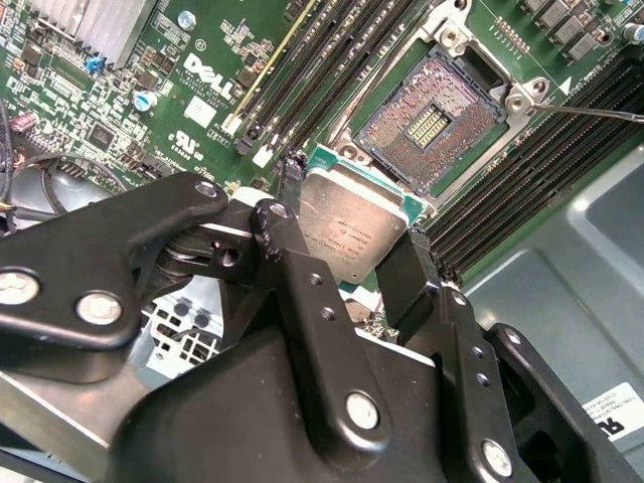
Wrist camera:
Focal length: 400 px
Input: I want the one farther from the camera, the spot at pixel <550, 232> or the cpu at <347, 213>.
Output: the spot at pixel <550, 232>
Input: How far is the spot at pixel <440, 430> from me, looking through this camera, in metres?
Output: 0.077 metres
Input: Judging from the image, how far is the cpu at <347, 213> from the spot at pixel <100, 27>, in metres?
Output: 0.140 metres
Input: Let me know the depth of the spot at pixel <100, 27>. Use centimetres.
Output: 17.5 centimetres
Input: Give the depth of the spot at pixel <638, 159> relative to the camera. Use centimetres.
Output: 20.4 centimetres
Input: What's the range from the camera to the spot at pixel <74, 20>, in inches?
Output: 6.9 inches
